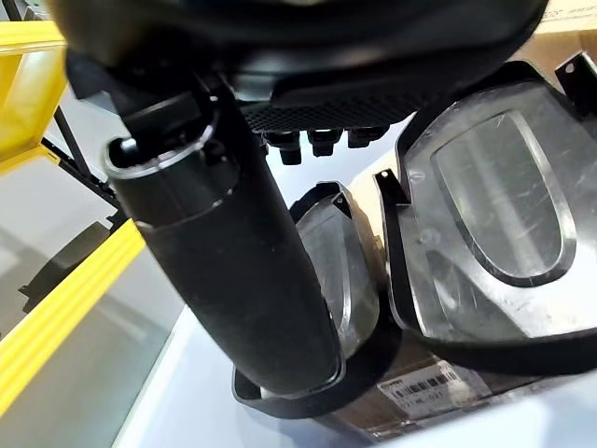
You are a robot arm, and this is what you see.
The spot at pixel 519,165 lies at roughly 201 millimetres from the camera.
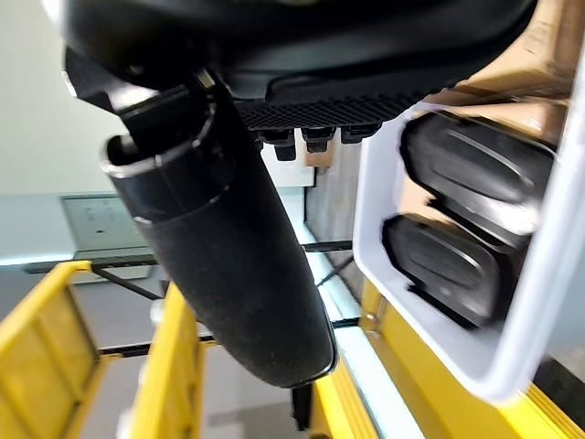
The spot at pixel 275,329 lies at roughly 79 millimetres from the camera.
